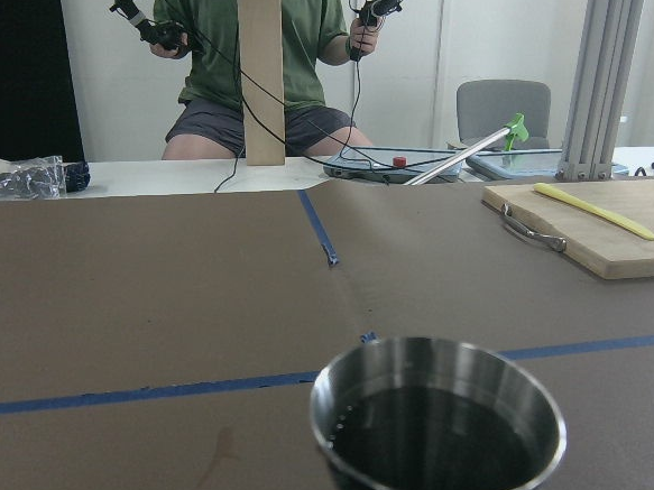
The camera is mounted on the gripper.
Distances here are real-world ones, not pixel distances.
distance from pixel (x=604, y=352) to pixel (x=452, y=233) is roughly 22.1 centimeters
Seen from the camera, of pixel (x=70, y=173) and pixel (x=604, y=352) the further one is pixel (x=70, y=173).
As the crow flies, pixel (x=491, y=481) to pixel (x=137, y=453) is 19.3 centimeters.
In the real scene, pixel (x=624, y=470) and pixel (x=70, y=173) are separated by 103.4 centimeters, point to point.
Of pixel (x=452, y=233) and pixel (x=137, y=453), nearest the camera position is pixel (x=137, y=453).
